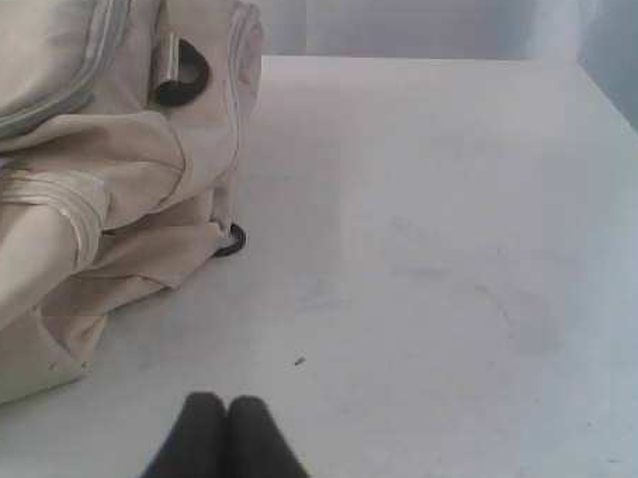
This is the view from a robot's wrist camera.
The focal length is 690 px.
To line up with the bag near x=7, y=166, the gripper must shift left.
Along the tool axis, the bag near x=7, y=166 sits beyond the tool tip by 6.5 in.
